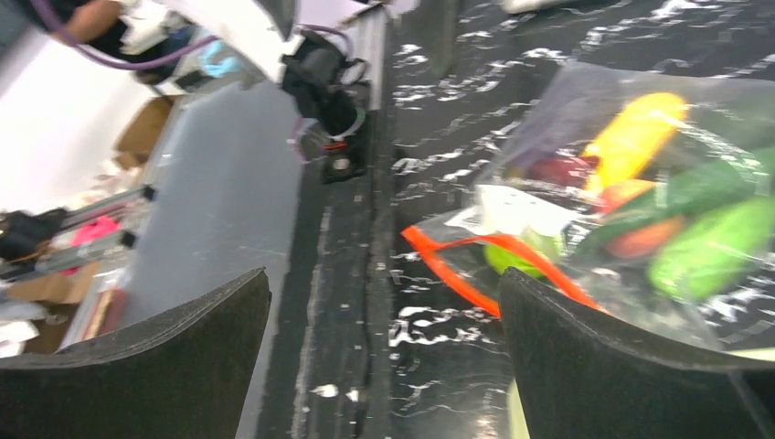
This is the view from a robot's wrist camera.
[request] If this photo were placed immediately to the right of another photo, would the bag at (x=622, y=200) be closer to the join than to this photo's outer edge?
[reply] no
[request] Is the horizontal gap from the red-orange tomato at (x=636, y=244) to the left edge bigger than half the image width?
[reply] yes
